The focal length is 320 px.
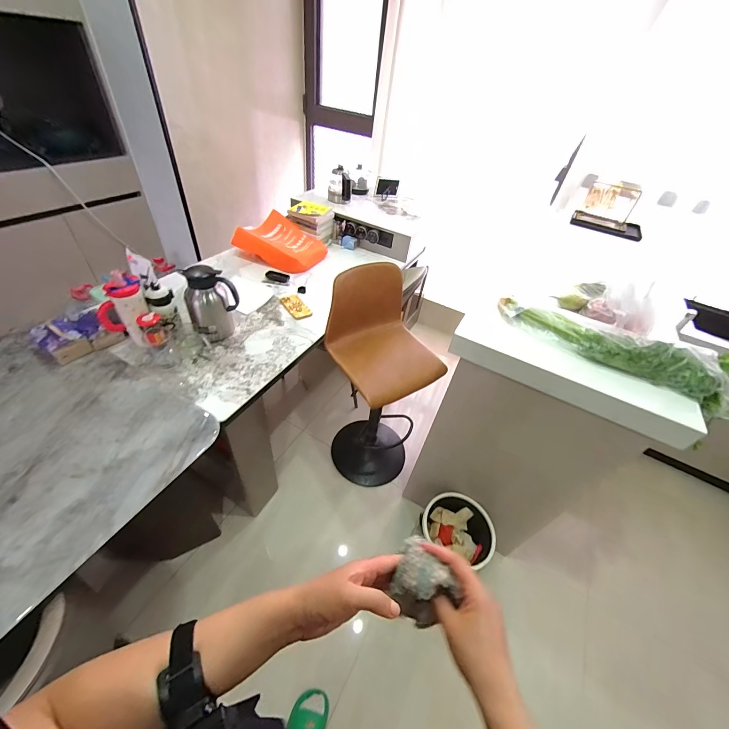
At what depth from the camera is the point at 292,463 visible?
169.5 centimetres

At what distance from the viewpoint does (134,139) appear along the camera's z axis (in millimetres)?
1829

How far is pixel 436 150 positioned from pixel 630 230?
1.236 meters

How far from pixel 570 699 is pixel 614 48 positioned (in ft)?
9.401

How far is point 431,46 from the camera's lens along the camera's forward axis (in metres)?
1.832

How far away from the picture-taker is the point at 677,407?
795 millimetres

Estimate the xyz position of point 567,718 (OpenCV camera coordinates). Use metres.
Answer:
(0.778, 1.355, 1.233)

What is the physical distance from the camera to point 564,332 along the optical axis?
902 mm

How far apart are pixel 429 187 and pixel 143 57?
1645 millimetres

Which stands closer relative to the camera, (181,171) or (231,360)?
(231,360)

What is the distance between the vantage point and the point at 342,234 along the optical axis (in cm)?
187.4

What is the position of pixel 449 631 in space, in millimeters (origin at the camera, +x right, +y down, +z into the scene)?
(93, 291, 351)

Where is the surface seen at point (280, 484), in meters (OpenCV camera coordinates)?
(-0.414, 0.590, 1.582)

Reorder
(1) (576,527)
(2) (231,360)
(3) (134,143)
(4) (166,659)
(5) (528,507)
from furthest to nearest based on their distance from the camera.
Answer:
(3) (134,143), (1) (576,527), (5) (528,507), (2) (231,360), (4) (166,659)

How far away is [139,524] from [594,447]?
1.728 metres

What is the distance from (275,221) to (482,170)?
1.374 metres

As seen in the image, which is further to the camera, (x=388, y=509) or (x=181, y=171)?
(x=181, y=171)

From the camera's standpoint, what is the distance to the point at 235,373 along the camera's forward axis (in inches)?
42.52

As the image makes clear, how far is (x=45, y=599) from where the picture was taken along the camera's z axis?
1.978 feet

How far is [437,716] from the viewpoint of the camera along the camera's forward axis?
3.505 feet

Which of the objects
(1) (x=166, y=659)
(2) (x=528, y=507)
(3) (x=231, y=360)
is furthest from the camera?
(2) (x=528, y=507)

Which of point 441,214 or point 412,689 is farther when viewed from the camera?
point 441,214

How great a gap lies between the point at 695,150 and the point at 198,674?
2581 mm
